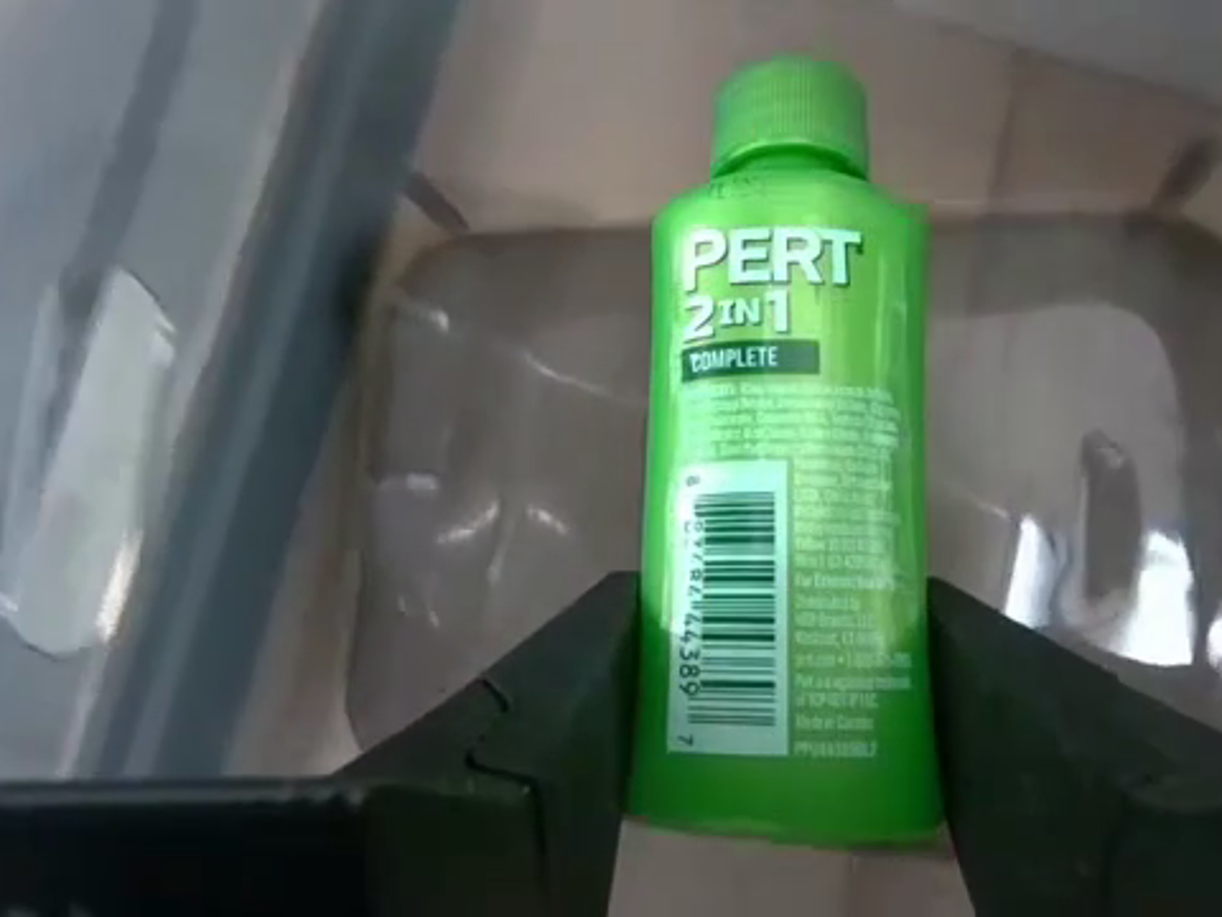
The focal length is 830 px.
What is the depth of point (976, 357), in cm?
15.5
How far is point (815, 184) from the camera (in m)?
0.10
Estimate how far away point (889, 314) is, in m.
0.10
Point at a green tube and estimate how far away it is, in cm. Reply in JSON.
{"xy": [782, 752], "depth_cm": 8.2}
